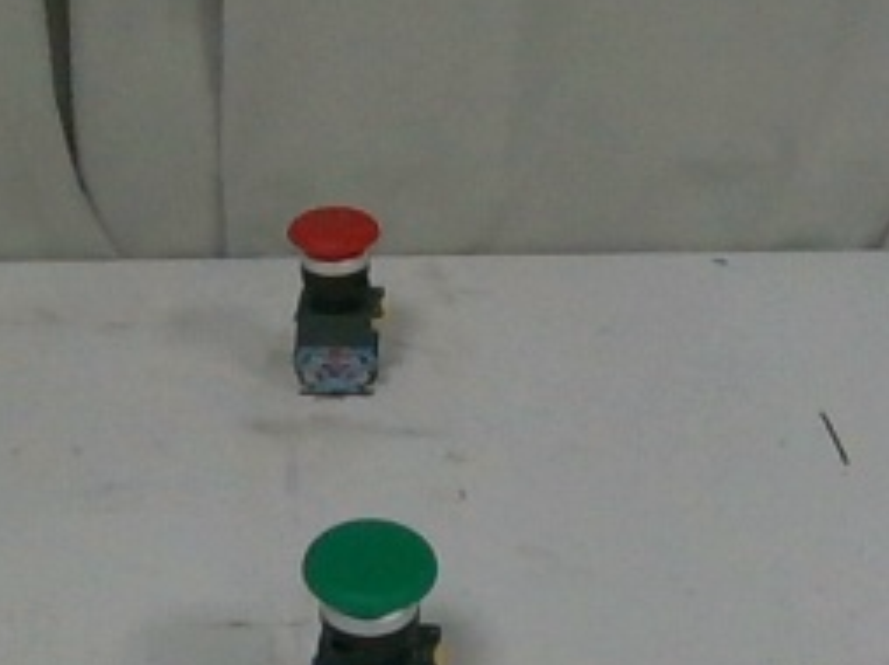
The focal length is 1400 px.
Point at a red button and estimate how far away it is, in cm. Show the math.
Position in the image: (334, 232)
Edge pixels: (288, 234), (379, 234)
Apparent size = 379 - 288 = 91 px
Physical size ~ 3.8 cm
Distance = focal length * physical size / apparent size = 1400 * 3.8 / 91 = 58.5 cm
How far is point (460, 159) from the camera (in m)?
0.675
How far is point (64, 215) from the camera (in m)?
0.699
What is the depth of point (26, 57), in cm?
64.1
